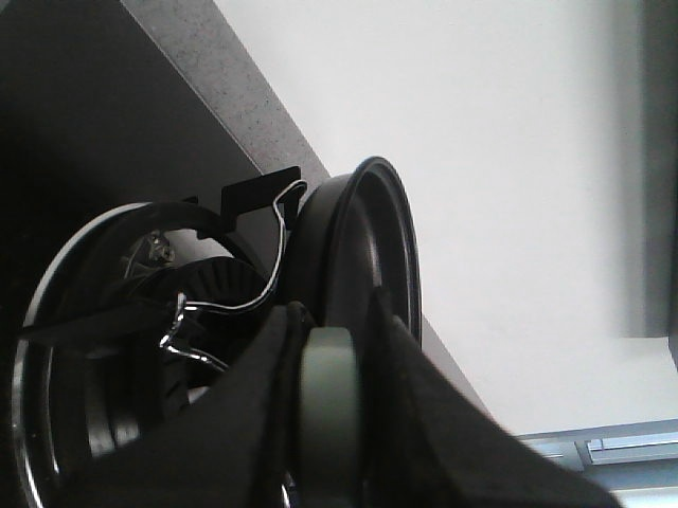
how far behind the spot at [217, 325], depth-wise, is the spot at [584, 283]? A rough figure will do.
about 43 cm
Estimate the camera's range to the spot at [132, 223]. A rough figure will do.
about 23 cm
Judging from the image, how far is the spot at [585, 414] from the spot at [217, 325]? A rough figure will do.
about 100 cm
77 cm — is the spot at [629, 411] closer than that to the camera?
no
